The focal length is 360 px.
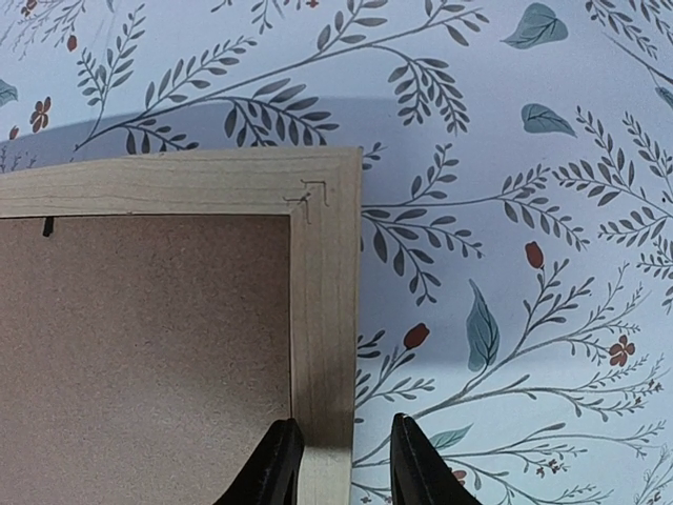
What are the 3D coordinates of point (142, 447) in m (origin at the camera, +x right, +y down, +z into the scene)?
(-0.080, 0.080, 0.116)

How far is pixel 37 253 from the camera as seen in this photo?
0.109 metres

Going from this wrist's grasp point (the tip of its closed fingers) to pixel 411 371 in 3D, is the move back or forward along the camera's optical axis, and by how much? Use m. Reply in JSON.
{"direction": "forward", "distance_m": 0.025}

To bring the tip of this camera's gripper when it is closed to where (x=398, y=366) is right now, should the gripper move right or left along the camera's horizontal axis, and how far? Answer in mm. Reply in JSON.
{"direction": "right", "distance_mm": 19}

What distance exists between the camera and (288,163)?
91 millimetres

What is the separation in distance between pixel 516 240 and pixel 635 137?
7.3 centimetres

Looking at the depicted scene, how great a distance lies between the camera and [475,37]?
106mm

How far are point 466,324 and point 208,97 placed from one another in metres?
0.120

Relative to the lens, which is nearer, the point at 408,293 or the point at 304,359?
the point at 304,359

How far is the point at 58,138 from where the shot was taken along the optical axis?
0.120m

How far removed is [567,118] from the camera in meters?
0.107

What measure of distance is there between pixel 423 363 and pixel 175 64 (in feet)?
0.468

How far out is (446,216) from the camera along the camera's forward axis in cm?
11.3

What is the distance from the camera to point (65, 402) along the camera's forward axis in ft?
0.378

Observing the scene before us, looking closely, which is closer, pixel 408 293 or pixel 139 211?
pixel 139 211

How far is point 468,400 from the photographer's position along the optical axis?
0.388ft

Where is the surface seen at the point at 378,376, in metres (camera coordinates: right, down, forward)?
(0.014, 0.043, 0.119)

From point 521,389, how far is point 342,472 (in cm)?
7.2

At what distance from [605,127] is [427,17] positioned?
0.260 ft

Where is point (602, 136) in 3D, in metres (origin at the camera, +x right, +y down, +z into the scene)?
(0.100, -0.044, 0.106)

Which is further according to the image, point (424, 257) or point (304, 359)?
point (424, 257)

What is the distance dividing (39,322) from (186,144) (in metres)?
0.099

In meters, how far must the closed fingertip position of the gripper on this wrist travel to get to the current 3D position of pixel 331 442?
0.006

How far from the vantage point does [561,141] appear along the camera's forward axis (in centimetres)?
10.8

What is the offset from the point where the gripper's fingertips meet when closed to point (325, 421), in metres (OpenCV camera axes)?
(-0.005, -0.003, 0.002)
